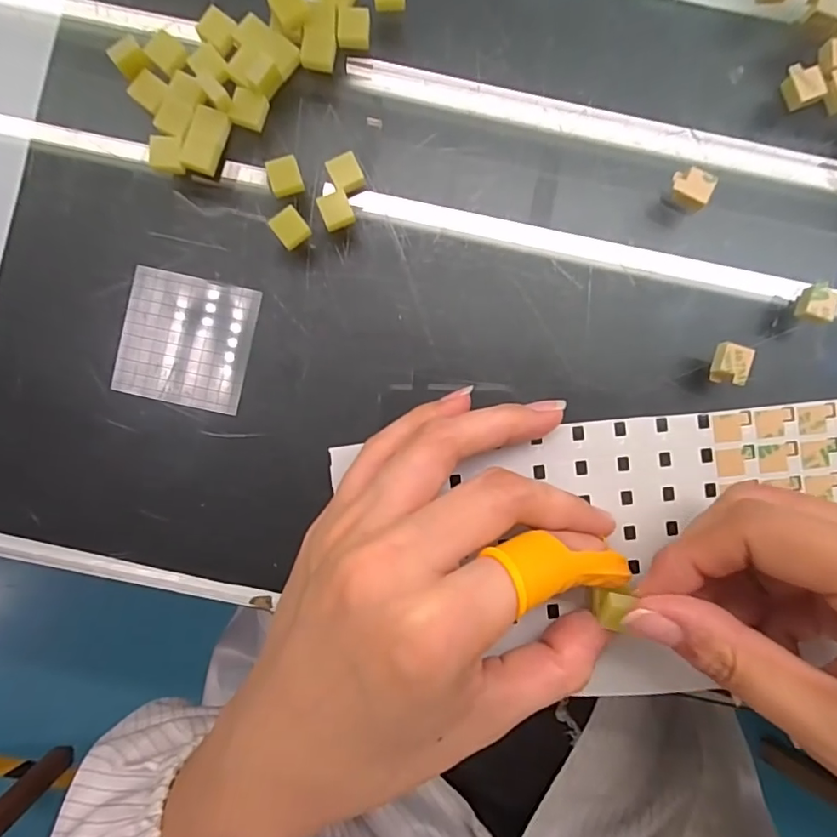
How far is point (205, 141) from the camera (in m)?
0.170
